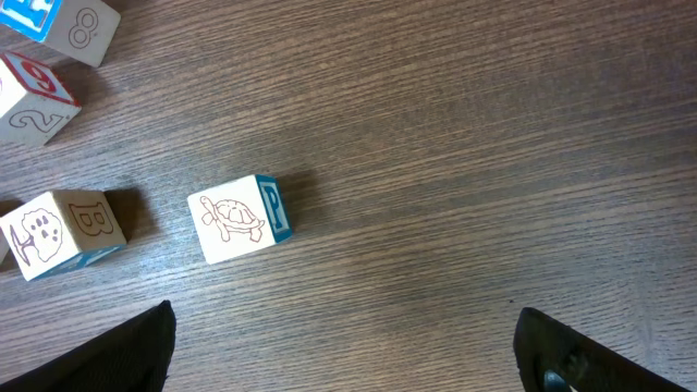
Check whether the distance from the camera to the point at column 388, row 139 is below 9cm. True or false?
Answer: false
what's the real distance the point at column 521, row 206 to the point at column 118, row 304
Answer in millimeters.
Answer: I'd say 204mm.
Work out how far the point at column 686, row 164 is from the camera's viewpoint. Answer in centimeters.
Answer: I'd estimate 15.4cm.
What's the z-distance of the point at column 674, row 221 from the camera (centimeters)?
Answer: Roughly 15.5cm from the viewpoint.
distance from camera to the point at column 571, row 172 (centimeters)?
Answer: 15.9cm.
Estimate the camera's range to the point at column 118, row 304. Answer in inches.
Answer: That's 7.1in.
